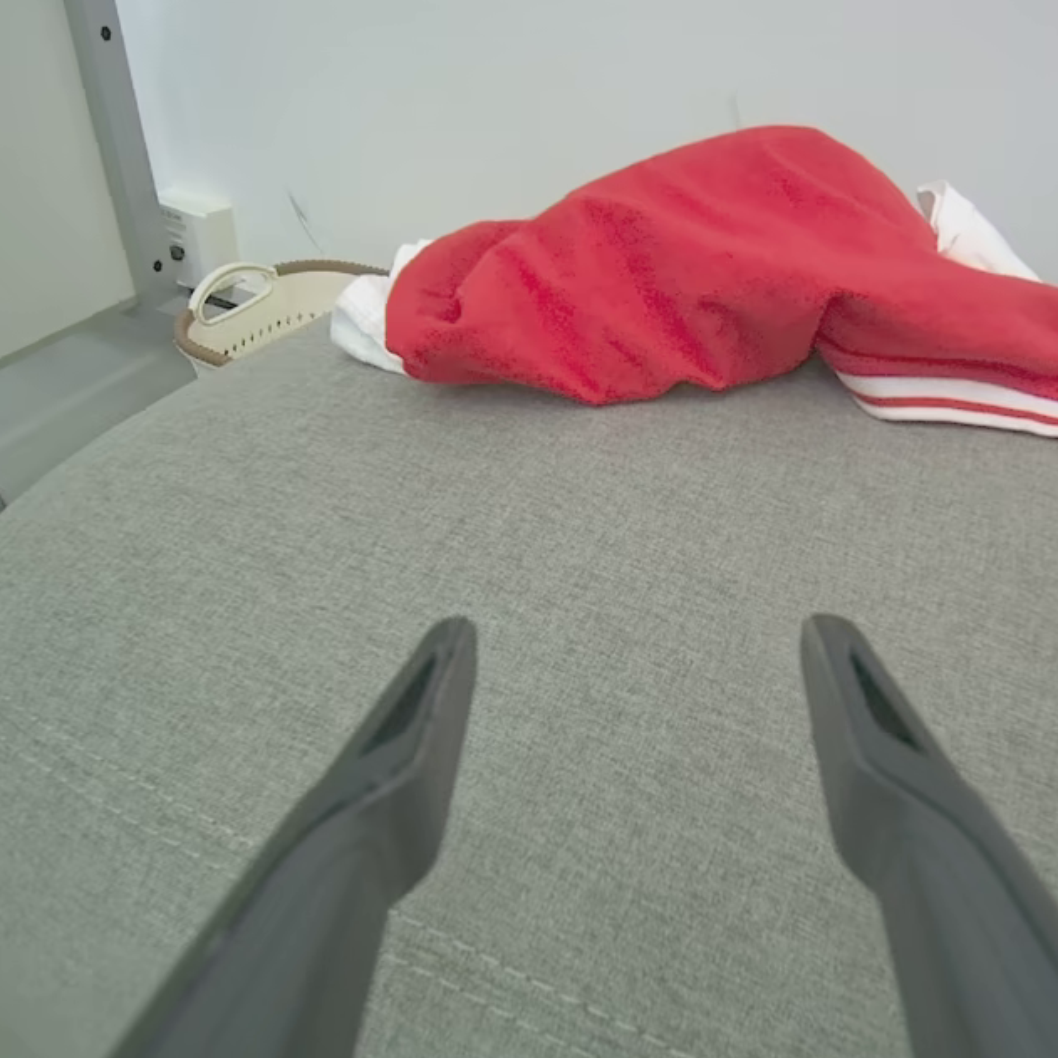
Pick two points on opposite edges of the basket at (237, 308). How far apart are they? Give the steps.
Real size ≈ 17.1 cm
Edge pixels: (175, 339), (338, 260)
Size in the image = √((338 − 175)² + (339 − 260)²) = 181 px
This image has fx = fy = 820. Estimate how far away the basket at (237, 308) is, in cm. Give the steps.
Depth = focal length × real size / size in the image = 820 × 17.1 / 181 = 77.5 cm
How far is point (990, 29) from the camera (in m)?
0.53
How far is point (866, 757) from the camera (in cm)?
7.9
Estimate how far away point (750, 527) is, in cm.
23.9
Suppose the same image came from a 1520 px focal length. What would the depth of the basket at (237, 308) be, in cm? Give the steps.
Depth = focal length × real size / size in the image = 1520 × 17.1 / 181 = 143.6 cm
